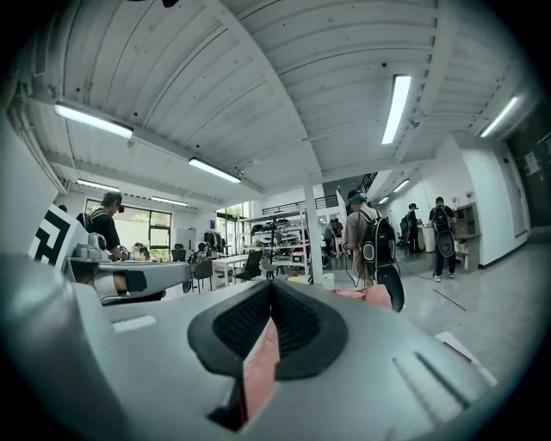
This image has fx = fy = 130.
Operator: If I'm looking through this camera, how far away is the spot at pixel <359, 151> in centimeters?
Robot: 222
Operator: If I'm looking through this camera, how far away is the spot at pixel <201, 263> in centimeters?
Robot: 241
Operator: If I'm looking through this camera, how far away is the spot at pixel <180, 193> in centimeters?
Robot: 336
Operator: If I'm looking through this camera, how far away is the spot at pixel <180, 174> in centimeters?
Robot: 258
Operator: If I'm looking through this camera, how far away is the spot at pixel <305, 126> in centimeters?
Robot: 169
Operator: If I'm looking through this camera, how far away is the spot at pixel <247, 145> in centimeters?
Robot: 203
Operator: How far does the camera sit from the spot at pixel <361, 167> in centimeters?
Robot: 267
